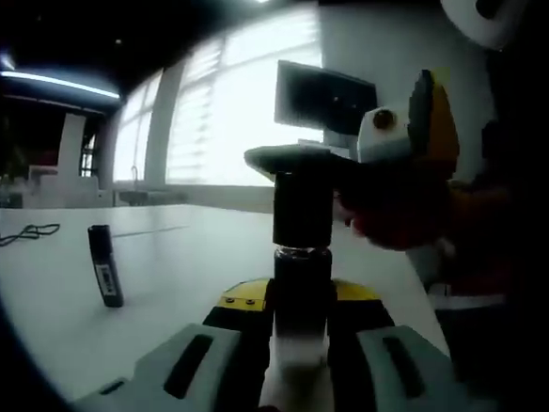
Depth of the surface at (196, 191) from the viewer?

190.2 cm

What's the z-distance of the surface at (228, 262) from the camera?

35.2 cm

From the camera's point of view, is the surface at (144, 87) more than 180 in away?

no

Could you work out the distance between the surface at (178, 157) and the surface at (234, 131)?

86.6 cm

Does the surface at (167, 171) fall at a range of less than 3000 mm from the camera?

yes

